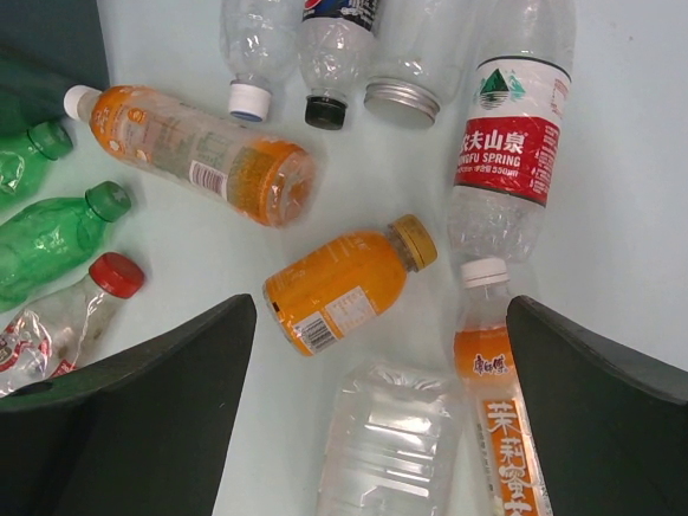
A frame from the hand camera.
From the fingertips, how far forward (along the gripper axis) is the stubby orange-filled bottle at pixel (350,279)? (in mm)
Answer:
95
Need the left-right offset of the gold cap wrt the fingertips. (in mm) Count right as positive.
Answer:
18
Euclidean distance, fingertips → the orange drink bottle at pixel (485,362)? (in mm)
Answer:
154
Measure how far the green bottle at pixel (53,234) is from the gripper's fingertips. (in mm)
Answer:
347
Robot self-check: advance 200 mm in gripper direction; still short of the gold cap?
Answer:
No.
teleop check: sideways distance from claw to the stubby orange-filled bottle at pixel (350,279)? (in mm) Use signs: + is right.
Answer:
-20
